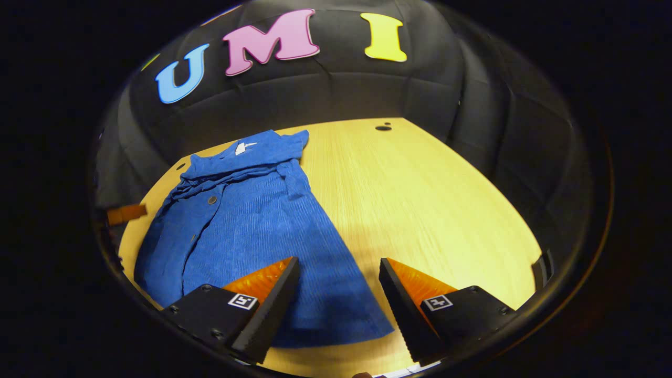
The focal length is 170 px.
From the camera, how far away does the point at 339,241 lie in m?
0.19

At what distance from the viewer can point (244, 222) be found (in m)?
0.23

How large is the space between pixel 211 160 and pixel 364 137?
50.9 cm

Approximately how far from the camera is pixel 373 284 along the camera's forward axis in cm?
14.8

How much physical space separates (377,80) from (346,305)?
0.69 meters

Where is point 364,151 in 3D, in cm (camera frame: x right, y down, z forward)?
(6.5, -11.0, 38.2)

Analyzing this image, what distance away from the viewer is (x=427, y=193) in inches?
9.71

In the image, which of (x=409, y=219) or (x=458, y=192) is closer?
(x=409, y=219)

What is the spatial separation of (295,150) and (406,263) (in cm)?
34.3

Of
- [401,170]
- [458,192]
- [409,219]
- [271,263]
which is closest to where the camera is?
[271,263]

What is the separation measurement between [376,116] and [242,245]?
0.67 m

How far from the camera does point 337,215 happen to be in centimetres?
23.2

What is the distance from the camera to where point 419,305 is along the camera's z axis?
6.5 centimetres

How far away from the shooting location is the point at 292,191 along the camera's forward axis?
26.3 centimetres

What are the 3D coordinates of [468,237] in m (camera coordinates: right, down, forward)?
(0.180, 0.069, 0.169)

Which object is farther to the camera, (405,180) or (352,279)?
(405,180)

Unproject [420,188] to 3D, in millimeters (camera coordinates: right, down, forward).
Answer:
(140, -8, 258)

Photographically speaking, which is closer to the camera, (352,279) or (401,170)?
(352,279)

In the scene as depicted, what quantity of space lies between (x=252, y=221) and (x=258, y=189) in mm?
89

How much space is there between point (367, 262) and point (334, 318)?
0.266 feet

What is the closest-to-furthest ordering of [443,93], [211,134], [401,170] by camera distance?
[401,170] → [443,93] → [211,134]

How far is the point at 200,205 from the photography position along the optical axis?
0.26 metres

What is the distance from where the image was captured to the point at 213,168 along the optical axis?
345 millimetres
